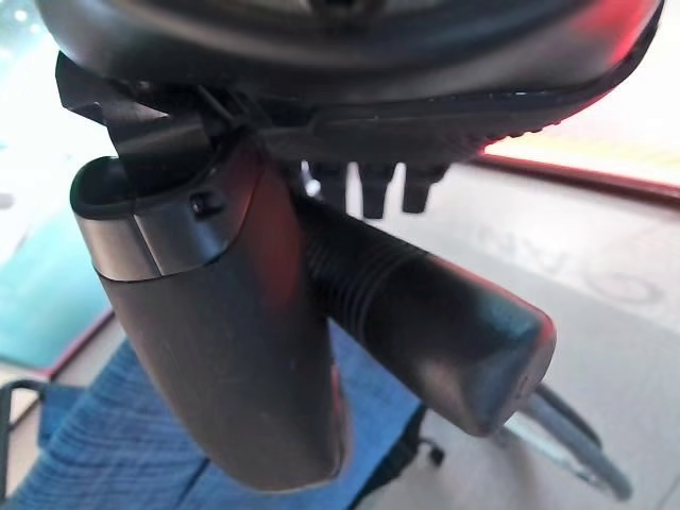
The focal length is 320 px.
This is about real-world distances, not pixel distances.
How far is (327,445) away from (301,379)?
0.077 feet

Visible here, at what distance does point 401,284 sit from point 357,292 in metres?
0.01

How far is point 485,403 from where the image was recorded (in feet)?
0.19

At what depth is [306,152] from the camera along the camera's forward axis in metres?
0.07

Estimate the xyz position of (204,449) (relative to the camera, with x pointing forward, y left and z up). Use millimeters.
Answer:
(75, 31, -43)

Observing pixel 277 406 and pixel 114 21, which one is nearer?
pixel 114 21

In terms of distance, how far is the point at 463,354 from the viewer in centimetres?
6.1

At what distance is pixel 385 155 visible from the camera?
0.07 meters

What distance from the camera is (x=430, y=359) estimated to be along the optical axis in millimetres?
64

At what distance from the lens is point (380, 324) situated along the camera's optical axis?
7.0 cm

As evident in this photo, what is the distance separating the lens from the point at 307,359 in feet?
0.24

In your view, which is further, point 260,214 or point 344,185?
point 344,185

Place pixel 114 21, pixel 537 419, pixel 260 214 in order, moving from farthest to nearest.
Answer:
pixel 537 419 > pixel 260 214 > pixel 114 21

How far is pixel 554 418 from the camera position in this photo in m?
0.10

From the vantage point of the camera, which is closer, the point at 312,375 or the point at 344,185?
the point at 312,375

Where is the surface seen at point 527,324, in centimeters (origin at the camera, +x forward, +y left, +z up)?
(6.1, -3.6, -1.1)

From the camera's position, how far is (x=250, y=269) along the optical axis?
60 mm

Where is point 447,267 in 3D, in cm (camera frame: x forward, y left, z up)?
(7.1, -2.4, 0.0)

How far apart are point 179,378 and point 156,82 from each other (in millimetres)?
54

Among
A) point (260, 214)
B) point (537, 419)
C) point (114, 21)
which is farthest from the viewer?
point (537, 419)

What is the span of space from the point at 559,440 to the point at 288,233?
0.433ft

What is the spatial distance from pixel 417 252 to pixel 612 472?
0.23 meters
